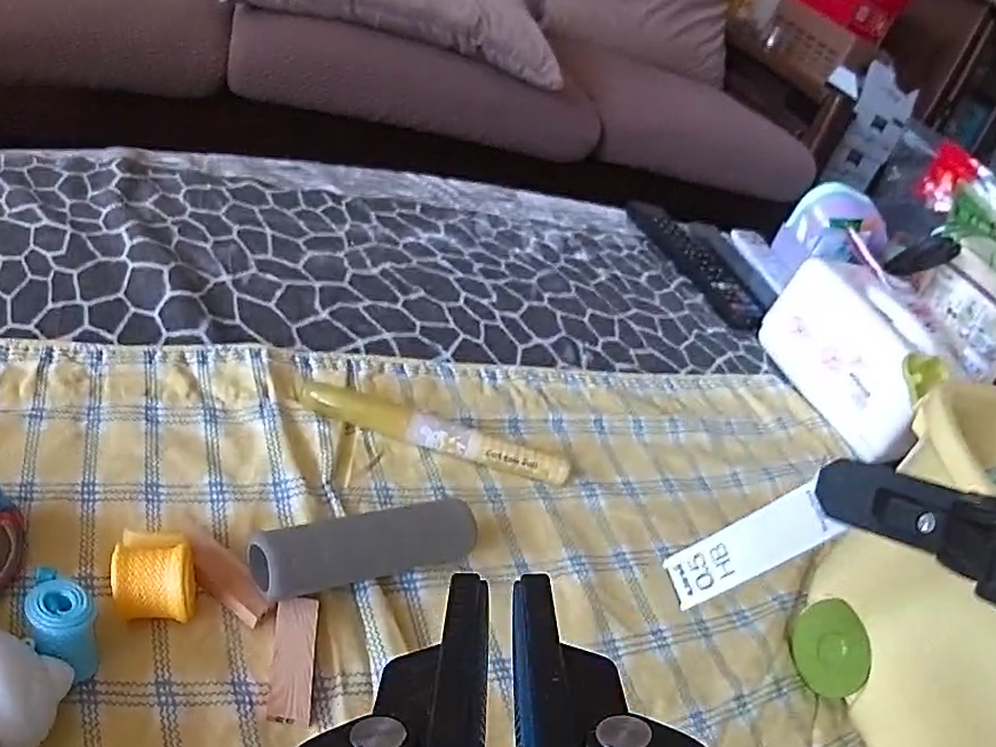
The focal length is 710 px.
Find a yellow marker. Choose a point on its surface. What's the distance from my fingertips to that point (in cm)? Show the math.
Where the fingertips would meet: at (495, 600), depth ≈ 13.1 cm
Yellow marker: at (439, 434), depth ≈ 35.7 cm
Forward = object depth - fingertip depth = 35.7 - 13.1 = 22.6 cm
Right of the fingertips ≈ -2.9 cm
Down from the fingertips ≈ -2.6 cm
Distance = √(forward² + right² + down²) = √(22.6² + (-2.9)² + (-2.6)²) = 22.9 cm
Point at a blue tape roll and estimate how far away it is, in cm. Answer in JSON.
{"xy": [63, 619], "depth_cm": 19.7}
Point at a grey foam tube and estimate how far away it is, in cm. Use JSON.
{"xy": [363, 545], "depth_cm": 27.6}
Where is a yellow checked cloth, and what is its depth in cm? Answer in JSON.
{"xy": [560, 501], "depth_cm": 37.3}
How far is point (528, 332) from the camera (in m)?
0.484
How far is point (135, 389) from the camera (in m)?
0.319
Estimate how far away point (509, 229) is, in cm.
58.7
